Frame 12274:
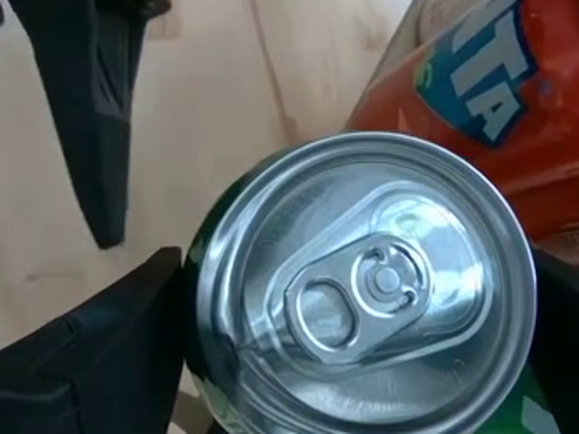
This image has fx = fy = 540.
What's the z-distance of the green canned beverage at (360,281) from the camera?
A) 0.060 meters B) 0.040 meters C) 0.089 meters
C) 0.089 meters
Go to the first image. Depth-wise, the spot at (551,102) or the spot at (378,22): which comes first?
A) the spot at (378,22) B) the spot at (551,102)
B) the spot at (551,102)
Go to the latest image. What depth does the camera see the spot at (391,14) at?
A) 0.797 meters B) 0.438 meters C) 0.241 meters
B) 0.438 meters
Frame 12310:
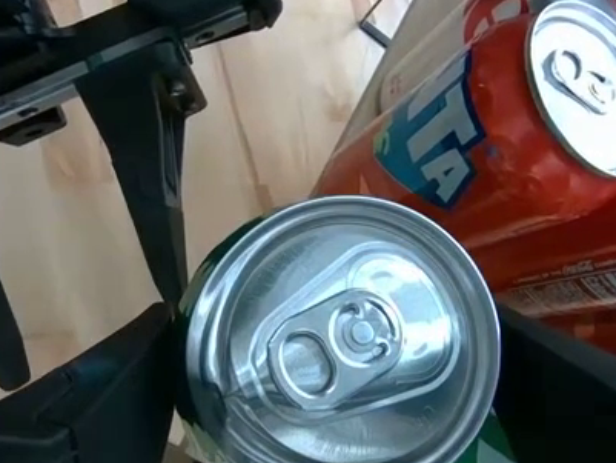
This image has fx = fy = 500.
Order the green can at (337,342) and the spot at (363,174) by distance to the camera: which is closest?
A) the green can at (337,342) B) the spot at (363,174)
A) the green can at (337,342)
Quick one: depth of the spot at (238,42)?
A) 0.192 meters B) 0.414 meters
B) 0.414 meters
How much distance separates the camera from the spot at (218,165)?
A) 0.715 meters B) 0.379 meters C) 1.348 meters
B) 0.379 meters
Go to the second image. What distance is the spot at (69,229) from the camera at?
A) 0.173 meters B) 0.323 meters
B) 0.323 meters
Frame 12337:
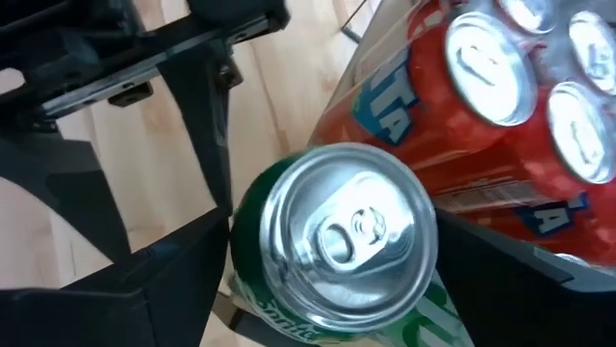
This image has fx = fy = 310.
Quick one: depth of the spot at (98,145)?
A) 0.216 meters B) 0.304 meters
B) 0.304 meters
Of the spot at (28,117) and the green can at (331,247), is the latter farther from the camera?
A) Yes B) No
B) No
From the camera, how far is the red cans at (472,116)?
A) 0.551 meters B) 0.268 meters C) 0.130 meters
C) 0.130 meters
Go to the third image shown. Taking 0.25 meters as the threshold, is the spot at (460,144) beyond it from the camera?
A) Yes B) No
B) No
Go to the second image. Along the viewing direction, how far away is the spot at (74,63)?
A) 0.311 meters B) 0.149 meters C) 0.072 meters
B) 0.149 meters
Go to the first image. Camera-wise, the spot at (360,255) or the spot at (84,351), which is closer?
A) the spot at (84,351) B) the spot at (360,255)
A) the spot at (84,351)
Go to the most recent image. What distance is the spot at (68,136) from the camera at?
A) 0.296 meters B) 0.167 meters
A) 0.296 meters
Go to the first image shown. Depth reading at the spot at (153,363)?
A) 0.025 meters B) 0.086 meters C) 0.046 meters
B) 0.086 meters
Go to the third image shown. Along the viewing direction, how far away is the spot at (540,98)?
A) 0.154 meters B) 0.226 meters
A) 0.154 meters
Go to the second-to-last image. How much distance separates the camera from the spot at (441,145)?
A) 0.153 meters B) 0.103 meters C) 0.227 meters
A) 0.153 meters
